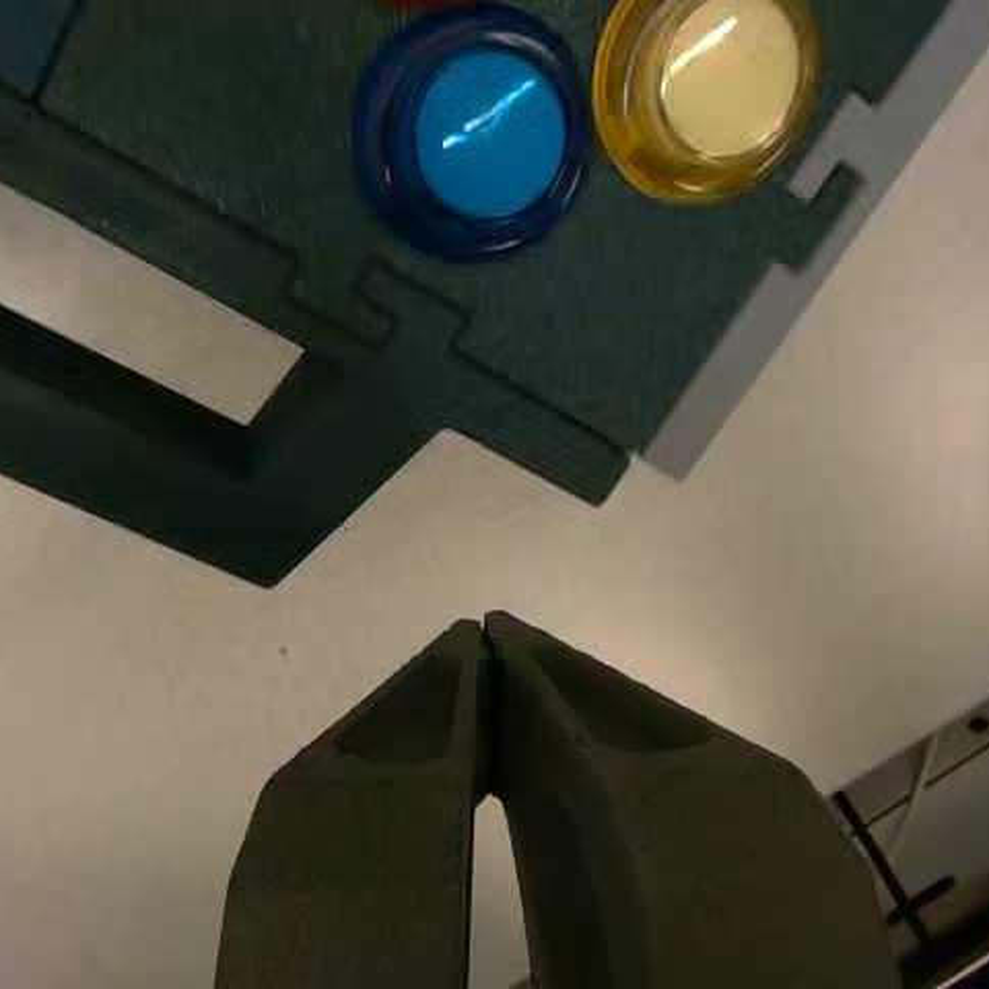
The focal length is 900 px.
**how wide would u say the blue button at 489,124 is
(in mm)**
~20 mm

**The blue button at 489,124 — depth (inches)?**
~4.4 in

